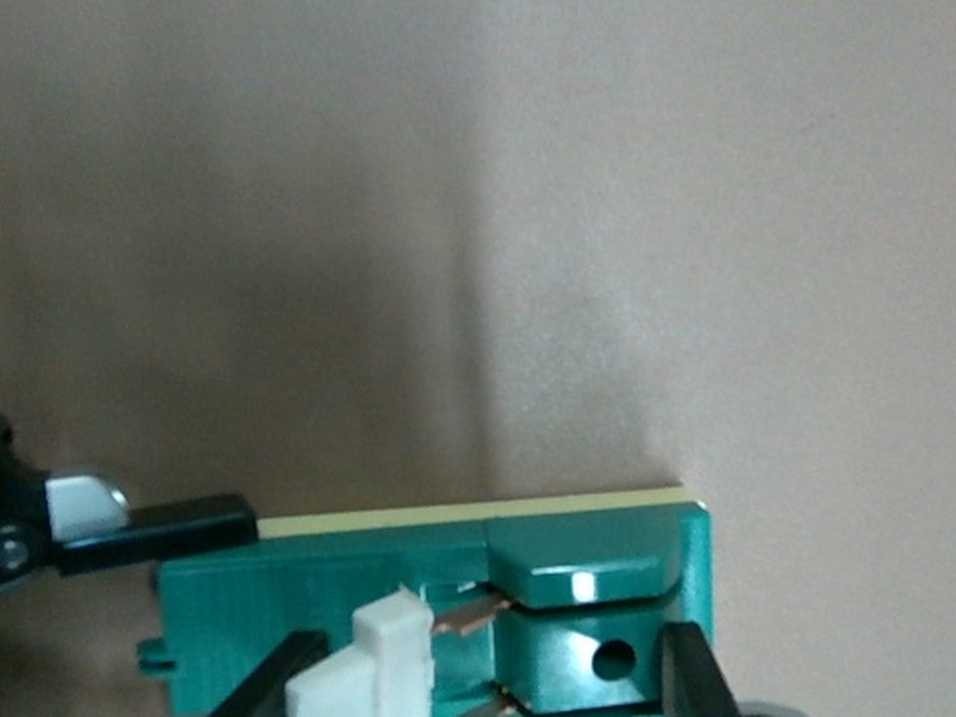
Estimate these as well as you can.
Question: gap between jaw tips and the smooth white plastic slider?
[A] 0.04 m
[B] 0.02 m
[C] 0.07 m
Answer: A

